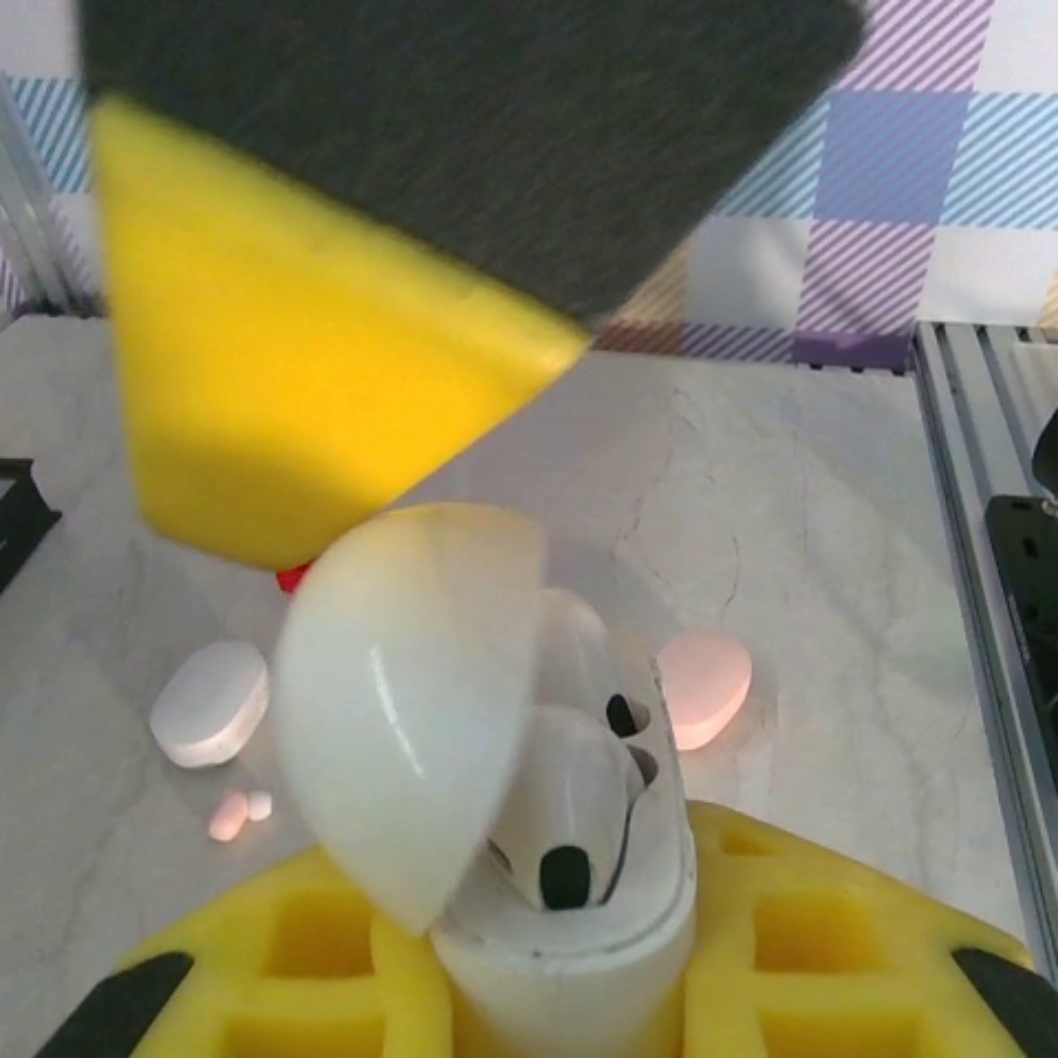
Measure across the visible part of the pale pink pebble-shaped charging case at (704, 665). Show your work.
Actual size ≈ 4.7 cm
Edges: (696, 630), (720, 731)
Size in the image = √((720 − 696)² + (731 − 630)²) = 104 px
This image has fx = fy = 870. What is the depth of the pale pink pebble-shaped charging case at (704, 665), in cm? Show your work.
Depth = focal length × actual size / size in the image = 870 × 4.7 / 104 = 39.3 cm
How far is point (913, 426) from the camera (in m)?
0.558
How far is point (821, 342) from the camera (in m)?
0.685
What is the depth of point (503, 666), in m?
0.057
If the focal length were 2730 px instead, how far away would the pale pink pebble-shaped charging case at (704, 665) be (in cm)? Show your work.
Depth = focal length × actual size / size in the image = 2730 × 4.7 / 104 = 123.4 cm
